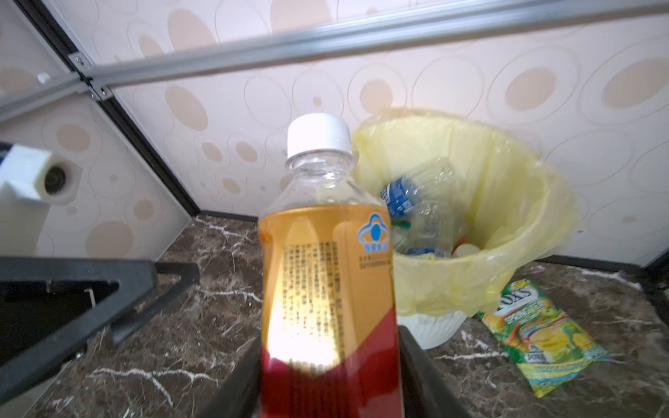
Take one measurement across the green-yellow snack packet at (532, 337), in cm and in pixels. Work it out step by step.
Real span ≈ 11.9 cm
Edge pixels: (509, 355), (565, 313)
Span in the image = √((565 - 509)² + (355 - 313)²) = 70 px
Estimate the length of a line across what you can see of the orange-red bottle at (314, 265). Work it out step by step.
Real span ≈ 4.4 cm
Edge pixels: (263, 266), (392, 265)
Span in the image = √((392 - 263)² + (266 - 265)²) = 129 px
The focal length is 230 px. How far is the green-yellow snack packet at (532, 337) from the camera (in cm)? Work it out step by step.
Distance from the camera = focal length × real span / span in the image = 230 × 11.9 / 70 = 39.1 cm
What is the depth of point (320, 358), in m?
0.07
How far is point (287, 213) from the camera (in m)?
0.08
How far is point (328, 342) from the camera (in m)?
0.07
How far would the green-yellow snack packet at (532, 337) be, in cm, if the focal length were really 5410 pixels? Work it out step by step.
Distance from the camera = focal length × real span / span in the image = 5410 × 11.9 / 70 = 919.7 cm
